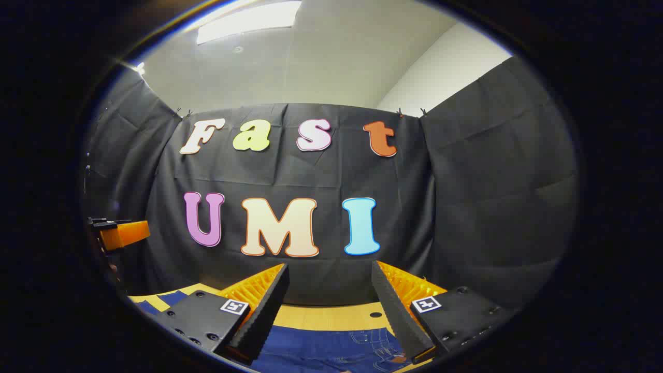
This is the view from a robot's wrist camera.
### Does the point at x=366, y=114 lie farther from the camera than the table at x=331, y=315?
Yes.

### how about the point at x=272, y=227, is it farther than 140 cm from the camera
No.

### how far the table at x=331, y=315 from the point at x=249, y=259
Around 47.2 cm.

### From where this photo was taken, how far away is the point at x=432, y=201?
Around 83.9 cm.

